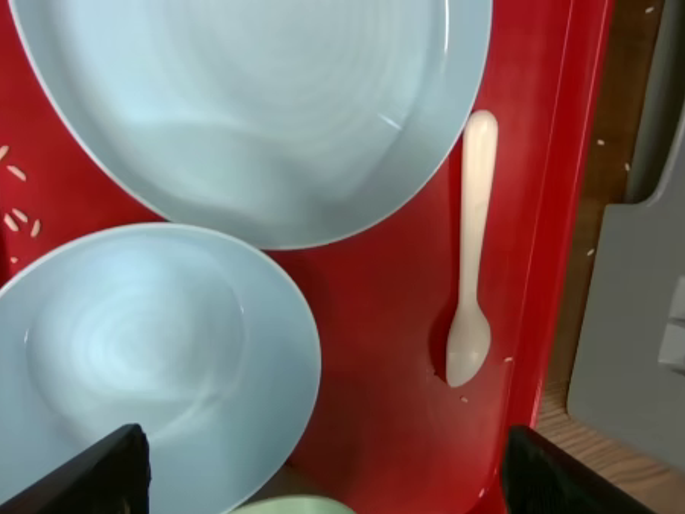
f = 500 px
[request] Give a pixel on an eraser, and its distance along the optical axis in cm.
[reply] The camera can't see the eraser from here.
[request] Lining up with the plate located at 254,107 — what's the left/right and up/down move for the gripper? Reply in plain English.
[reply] Just 3.0 centimetres left and 4.6 centimetres up.
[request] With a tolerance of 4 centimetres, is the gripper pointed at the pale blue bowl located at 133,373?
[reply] No
